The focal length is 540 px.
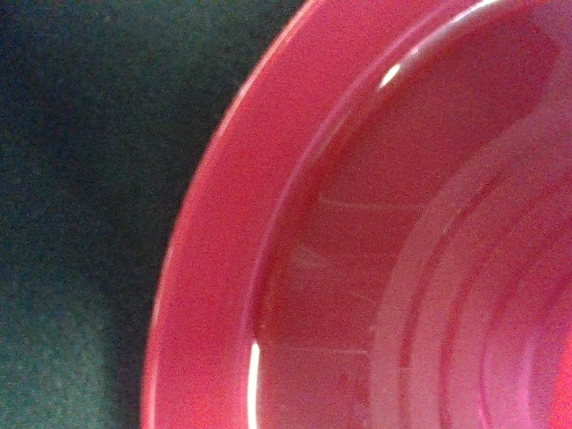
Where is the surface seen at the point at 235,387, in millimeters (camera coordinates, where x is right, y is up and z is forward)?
(-9, -31, 97)

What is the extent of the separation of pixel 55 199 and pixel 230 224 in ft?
0.117

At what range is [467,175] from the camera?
0.325 ft

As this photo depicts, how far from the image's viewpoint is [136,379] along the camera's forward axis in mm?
101

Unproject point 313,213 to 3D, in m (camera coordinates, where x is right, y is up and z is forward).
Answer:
(0.005, 0.000, 0.099)

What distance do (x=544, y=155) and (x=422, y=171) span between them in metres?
0.022

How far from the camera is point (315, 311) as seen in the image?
0.326 feet

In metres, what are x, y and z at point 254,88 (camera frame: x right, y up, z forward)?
(-0.005, 0.020, 0.084)

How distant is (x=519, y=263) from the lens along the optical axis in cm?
9.9

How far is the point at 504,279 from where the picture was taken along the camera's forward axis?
9.9 cm

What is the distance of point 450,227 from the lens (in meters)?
0.099

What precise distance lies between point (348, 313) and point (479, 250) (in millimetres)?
26

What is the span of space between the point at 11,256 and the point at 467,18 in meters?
0.094

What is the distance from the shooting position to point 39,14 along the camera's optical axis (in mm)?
101

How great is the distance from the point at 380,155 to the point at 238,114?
2.9 cm

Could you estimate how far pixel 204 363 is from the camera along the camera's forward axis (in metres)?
0.091

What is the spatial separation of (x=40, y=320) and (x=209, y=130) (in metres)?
0.047

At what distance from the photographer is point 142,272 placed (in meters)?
0.101
